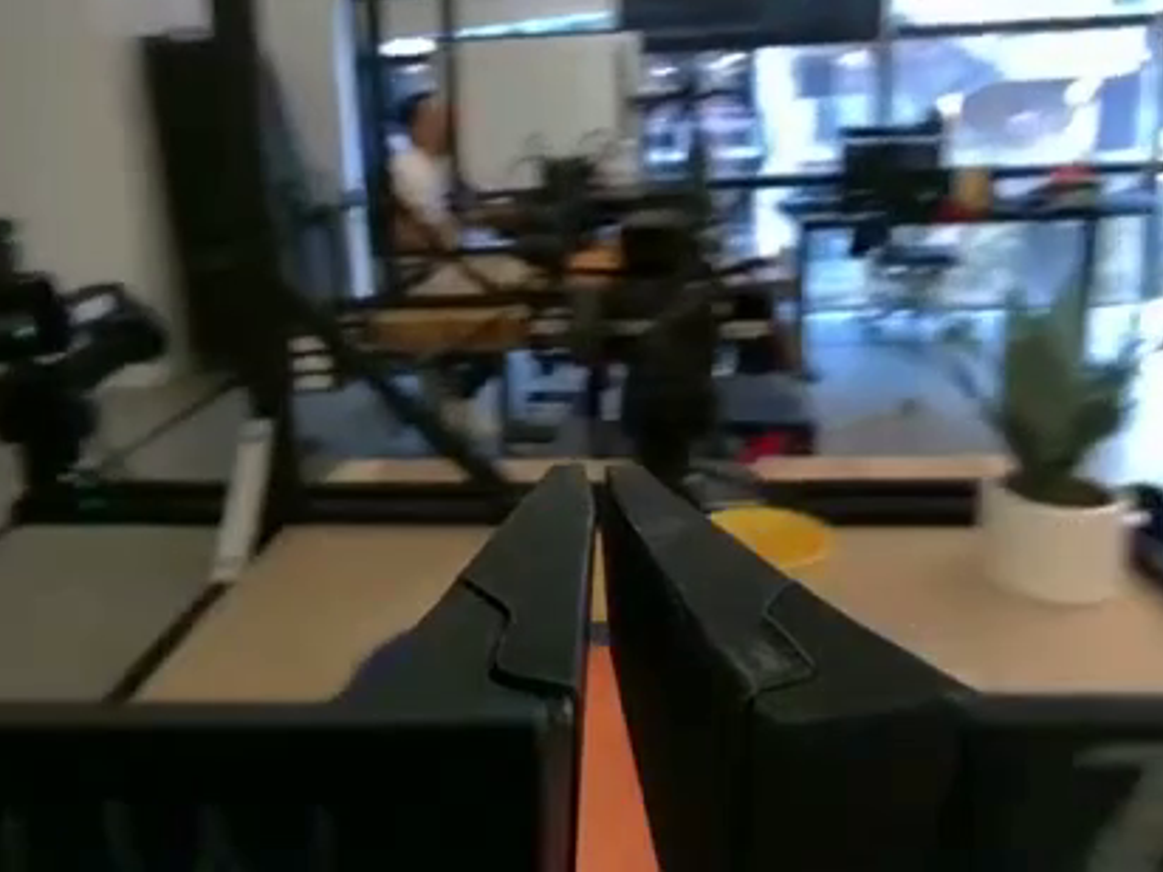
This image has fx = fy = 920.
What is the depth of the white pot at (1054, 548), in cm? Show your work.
Real size ≈ 7.0 cm
Edges: (1045, 599), (1058, 509)
Apparent size = √((1058 − 1045)² + (599 − 509)²) = 91 px
Depth = focal length × real size ÷ apparent size = 920 × 7.0 ÷ 91 = 70.8 cm
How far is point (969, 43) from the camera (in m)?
4.14
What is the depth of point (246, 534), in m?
0.80
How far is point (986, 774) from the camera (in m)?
0.04
